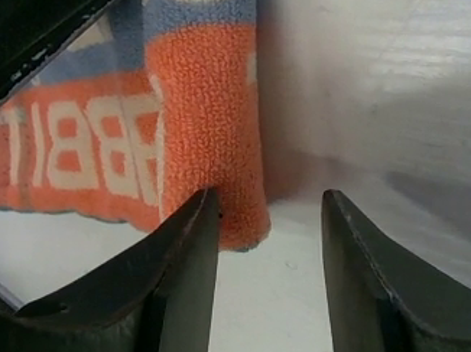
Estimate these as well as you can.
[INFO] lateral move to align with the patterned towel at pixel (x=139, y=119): left: 47 millimeters
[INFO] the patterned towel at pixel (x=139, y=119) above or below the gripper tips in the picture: above
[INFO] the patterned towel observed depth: 204 millimeters
